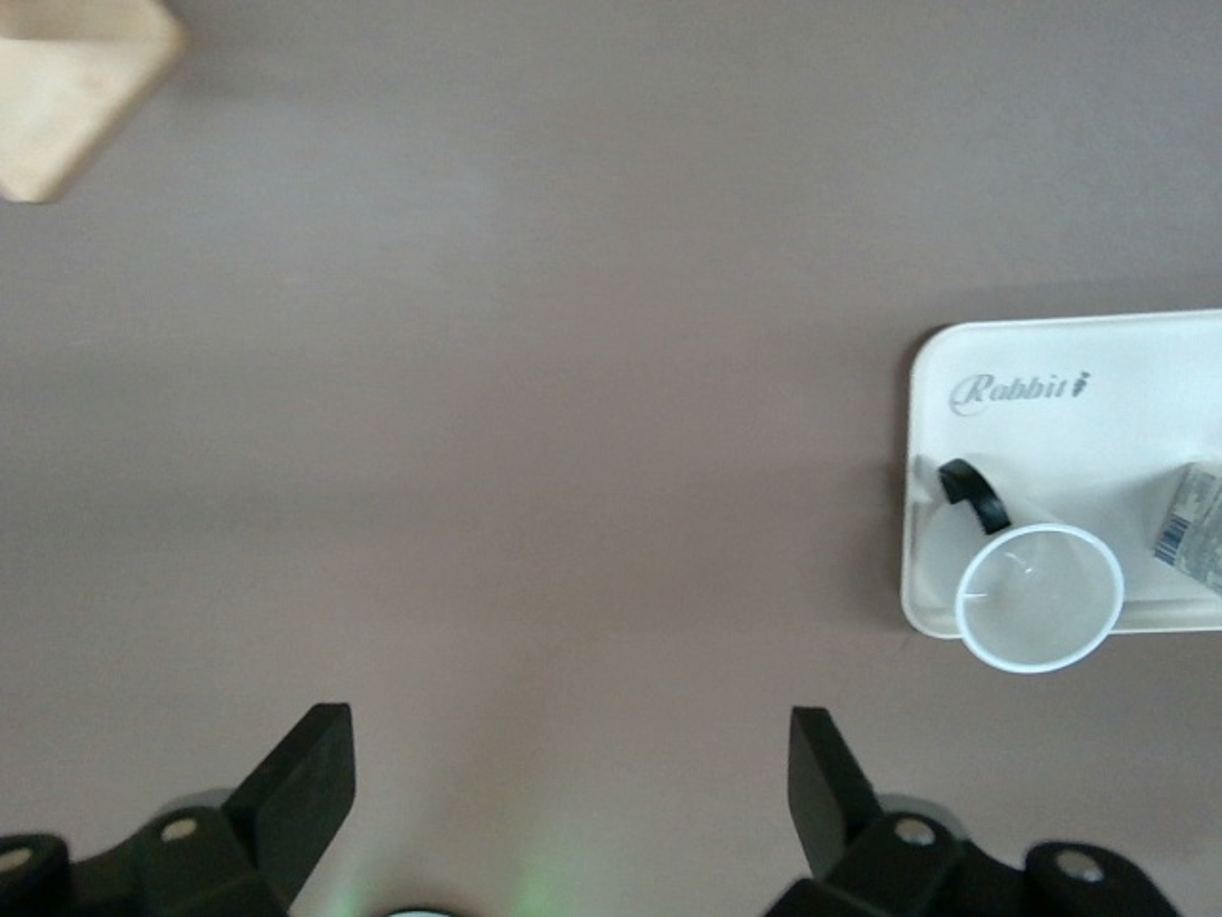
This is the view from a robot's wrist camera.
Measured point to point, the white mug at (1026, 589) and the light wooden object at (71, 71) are 708 mm apart.
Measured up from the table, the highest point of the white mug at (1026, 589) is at 90 mm.
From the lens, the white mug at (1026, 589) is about 513 mm away.
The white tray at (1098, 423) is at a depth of 485 mm.
